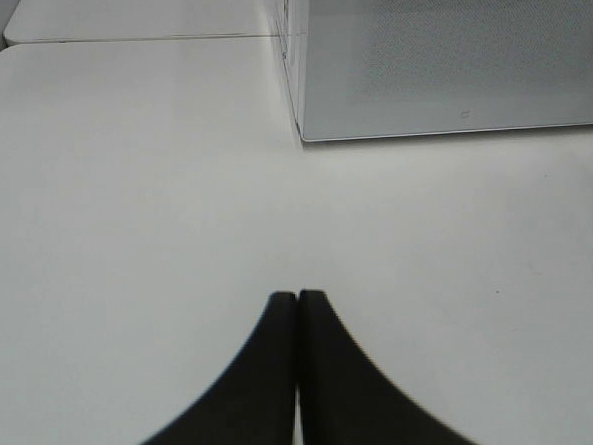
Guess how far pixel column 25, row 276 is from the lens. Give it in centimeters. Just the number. 42.0
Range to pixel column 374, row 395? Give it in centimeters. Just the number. 7.6
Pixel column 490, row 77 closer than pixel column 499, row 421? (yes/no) No
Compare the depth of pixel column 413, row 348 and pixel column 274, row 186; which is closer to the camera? pixel column 413, row 348
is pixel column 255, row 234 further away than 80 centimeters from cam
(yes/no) No
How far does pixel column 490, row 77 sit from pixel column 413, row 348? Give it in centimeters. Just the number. 27.1
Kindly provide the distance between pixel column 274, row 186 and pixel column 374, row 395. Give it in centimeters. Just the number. 42.2
